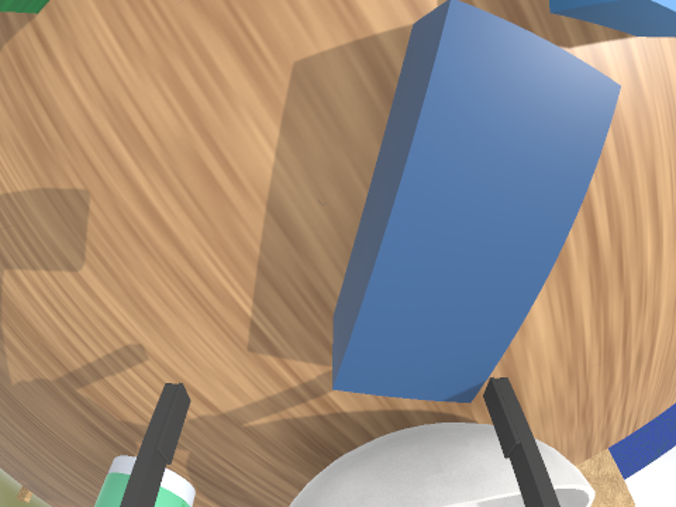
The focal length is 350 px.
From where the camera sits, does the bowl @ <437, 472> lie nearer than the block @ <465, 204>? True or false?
false
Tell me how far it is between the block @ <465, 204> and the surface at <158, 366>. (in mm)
About 144 mm, straight-line.
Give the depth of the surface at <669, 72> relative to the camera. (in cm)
I'd say 8.1 cm.
